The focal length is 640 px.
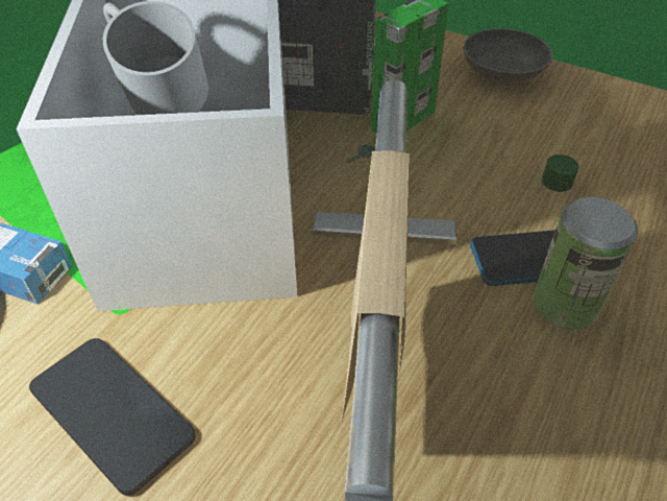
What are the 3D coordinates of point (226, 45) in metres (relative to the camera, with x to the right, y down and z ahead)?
(-0.127, -0.243, 0.761)

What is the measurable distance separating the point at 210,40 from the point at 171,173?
0.292 metres

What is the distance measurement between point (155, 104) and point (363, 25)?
30.4 cm

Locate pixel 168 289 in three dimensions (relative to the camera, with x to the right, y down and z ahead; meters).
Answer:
(-0.162, 0.038, 0.630)

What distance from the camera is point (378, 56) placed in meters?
0.769

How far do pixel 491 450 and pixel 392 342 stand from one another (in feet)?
0.709

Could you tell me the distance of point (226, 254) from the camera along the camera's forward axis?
601mm

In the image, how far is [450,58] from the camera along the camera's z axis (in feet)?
3.213

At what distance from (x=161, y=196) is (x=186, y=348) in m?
0.155

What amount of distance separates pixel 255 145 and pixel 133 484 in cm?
28.8

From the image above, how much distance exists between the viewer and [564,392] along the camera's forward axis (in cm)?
57.5

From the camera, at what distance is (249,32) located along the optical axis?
0.751 meters

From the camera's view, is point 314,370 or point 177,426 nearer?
point 177,426

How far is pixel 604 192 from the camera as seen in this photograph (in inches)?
30.08

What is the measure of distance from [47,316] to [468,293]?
425mm

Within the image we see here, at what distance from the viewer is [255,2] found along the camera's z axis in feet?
2.381

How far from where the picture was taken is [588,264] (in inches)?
21.80

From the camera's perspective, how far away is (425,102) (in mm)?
848

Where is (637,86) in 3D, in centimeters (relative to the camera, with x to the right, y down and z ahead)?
(44.6, -24.1, 92.5)
